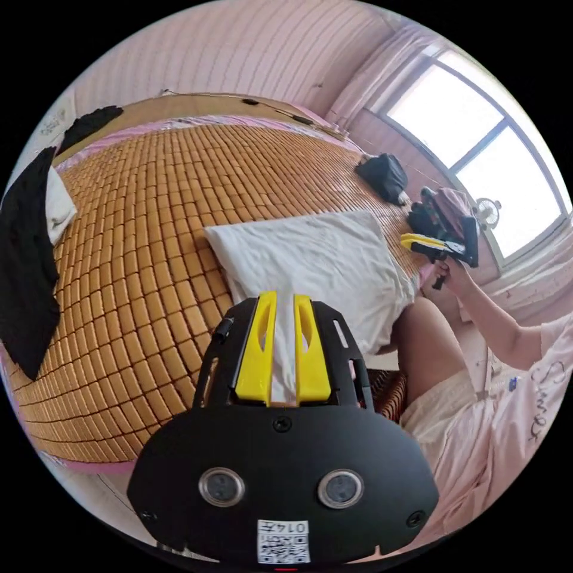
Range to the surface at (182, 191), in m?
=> Approximately 0.275 meters.
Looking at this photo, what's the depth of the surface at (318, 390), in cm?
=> About 6.1 centimeters from the camera.
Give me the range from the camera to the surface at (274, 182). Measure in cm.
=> I'd say 39.5 centimeters.
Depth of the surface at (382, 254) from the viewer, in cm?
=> I'd estimate 44.3 centimeters.
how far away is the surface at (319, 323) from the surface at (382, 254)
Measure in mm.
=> It comes to 452 millimeters.
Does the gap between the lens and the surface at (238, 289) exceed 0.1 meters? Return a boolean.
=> true
